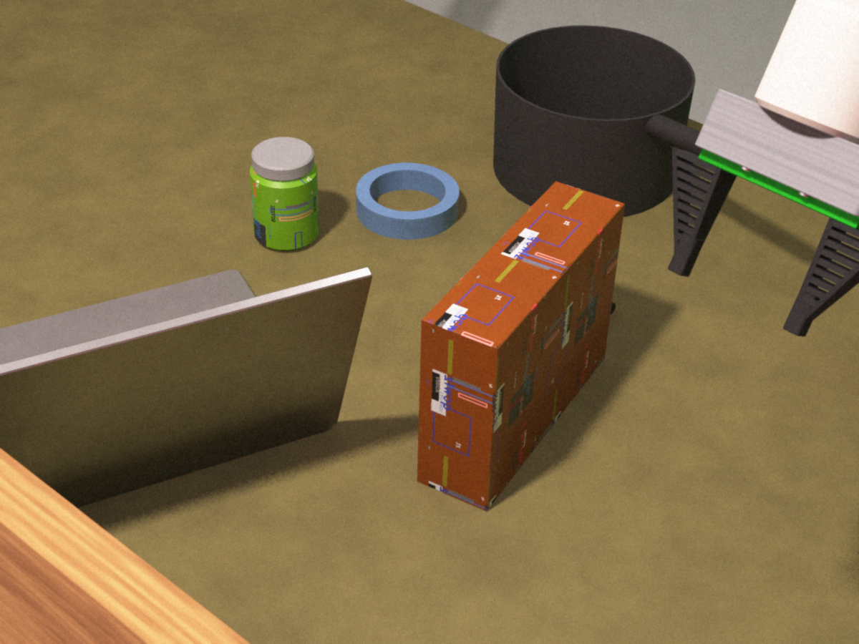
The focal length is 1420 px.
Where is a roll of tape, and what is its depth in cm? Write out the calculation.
Pixel: (404, 220)
Opposite edges: (356, 201), (458, 201)
Apparent size = 458 - 356 = 102 px
Physical size ≈ 10.1 cm
Distance from the camera = focal length · physical size / apparent size = 1420 · 10.1 / 102 = 140.6 cm
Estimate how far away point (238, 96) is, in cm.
159.6
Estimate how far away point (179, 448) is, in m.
1.080
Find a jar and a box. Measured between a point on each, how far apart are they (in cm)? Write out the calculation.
Jar: at (284, 194), depth ≈ 131.5 cm
Box: at (515, 343), depth ≈ 102.5 cm
Gap across the image ≈ 23.8 cm
Depth gap = 131.5 - 102.5 = 29.0 cm
Distance = √(gap across the image² + depth gap²) = √(23.8² + 29.0²) = 37.5 cm
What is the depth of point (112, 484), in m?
1.083
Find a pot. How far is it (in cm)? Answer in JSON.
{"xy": [591, 90], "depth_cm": 154.4}
